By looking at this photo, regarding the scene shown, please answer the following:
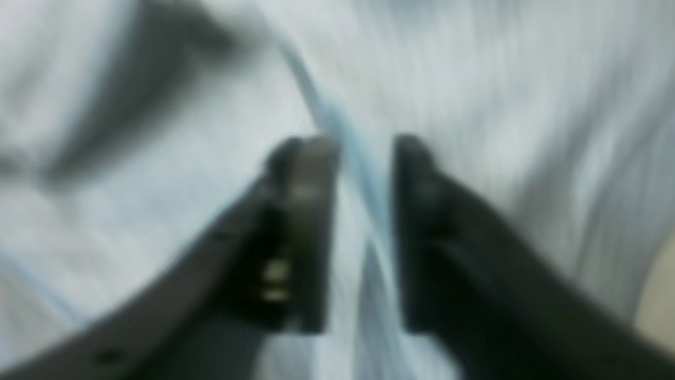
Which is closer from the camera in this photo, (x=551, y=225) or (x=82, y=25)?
(x=551, y=225)

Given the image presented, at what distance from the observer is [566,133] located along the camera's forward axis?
14.0cm

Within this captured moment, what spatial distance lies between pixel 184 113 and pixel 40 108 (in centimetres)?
6.3

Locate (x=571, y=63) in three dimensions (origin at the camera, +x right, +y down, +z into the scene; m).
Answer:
(0.073, -0.039, 0.142)

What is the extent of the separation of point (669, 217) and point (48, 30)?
0.234 m

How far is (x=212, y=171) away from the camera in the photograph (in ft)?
0.548

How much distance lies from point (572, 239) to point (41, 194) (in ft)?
0.618

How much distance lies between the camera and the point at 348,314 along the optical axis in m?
0.137

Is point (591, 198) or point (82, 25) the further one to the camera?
point (82, 25)

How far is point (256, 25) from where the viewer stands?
0.561ft

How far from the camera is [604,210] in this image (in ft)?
0.442

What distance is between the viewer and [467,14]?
0.500ft

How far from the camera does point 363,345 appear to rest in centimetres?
13.4

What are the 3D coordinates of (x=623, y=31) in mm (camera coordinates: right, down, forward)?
(88, -49, 140)

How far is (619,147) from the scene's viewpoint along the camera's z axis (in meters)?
0.136

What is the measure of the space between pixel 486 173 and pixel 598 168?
0.033 m

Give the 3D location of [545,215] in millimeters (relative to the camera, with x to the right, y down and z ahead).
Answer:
(61, 8, 133)

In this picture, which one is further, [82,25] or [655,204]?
[82,25]

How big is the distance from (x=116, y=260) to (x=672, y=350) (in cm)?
18.2

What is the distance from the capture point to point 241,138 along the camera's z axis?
0.166m
